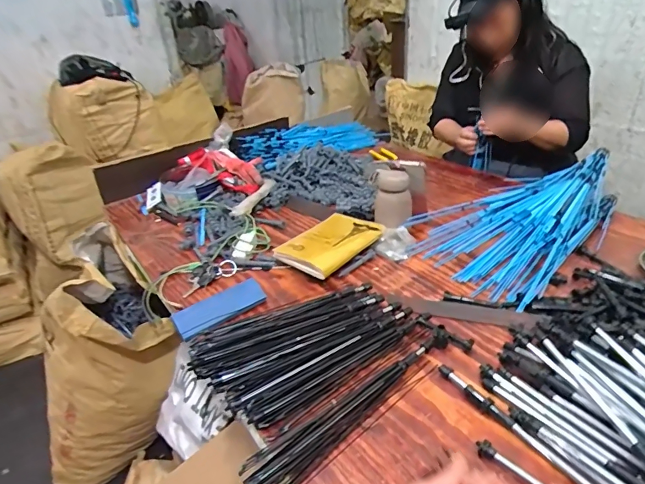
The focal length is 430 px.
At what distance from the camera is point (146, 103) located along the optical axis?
5.501 feet

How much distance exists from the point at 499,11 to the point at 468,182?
43.6cm

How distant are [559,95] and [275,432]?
1.145 meters

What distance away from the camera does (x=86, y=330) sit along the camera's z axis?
83.7cm

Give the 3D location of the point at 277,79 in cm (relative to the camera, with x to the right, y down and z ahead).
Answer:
(-27.8, -101.5, 266.5)

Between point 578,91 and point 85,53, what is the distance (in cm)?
174.7

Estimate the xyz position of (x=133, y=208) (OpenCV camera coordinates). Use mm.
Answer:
(-503, -90, 1135)

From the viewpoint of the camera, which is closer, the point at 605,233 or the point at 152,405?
the point at 605,233

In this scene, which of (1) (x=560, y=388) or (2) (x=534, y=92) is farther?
(2) (x=534, y=92)

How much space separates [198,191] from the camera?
41.82 inches

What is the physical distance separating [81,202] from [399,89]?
4.849 ft

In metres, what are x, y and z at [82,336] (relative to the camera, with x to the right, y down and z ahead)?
(-0.479, 0.188, 0.851)

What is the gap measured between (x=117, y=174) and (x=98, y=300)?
13.54 inches

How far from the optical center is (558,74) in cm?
114.9

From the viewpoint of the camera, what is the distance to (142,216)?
1.097 m

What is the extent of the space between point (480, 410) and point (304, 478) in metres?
0.241

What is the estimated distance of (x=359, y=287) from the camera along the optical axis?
77.9cm

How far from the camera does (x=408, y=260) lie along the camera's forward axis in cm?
85.7

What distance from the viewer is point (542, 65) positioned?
3.778 ft

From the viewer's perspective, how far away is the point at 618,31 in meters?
1.449

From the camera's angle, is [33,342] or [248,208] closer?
[248,208]

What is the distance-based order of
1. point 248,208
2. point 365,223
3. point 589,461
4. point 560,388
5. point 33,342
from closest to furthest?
point 589,461 < point 560,388 < point 365,223 < point 248,208 < point 33,342

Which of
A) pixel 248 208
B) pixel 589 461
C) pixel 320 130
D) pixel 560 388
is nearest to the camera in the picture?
pixel 589 461
